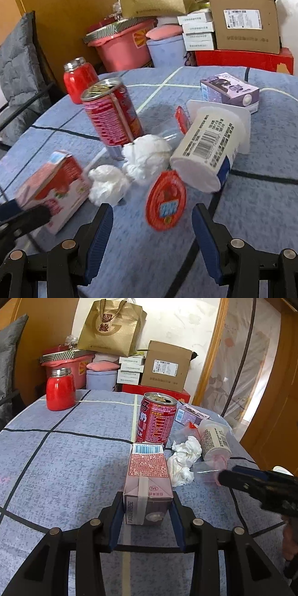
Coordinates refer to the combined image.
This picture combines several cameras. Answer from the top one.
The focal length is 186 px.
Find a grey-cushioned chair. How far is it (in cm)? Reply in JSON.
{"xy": [16, 74], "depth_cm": 47.2}
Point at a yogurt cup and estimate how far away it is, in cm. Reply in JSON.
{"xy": [208, 147], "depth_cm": 13.1}
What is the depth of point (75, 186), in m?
0.167
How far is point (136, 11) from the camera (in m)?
0.570
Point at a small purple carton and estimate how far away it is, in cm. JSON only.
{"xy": [230, 90], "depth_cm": 19.9}
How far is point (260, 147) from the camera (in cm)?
17.0
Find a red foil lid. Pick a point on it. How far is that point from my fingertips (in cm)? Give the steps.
Where the fingertips would meet: at (152, 213), depth ≈ 12.9 cm
Red foil lid: at (166, 200), depth ≈ 13.3 cm
Ahead = object depth − fingertip depth = 13.3 − 12.9 = 0.4 cm
Right of the fingertips ≈ 1.0 cm
Down from the fingertips ≈ -0.9 cm
Distance = √(ahead² + right² + down²) = √(0.4² + 1.0² + (-0.9)²) = 1.4 cm
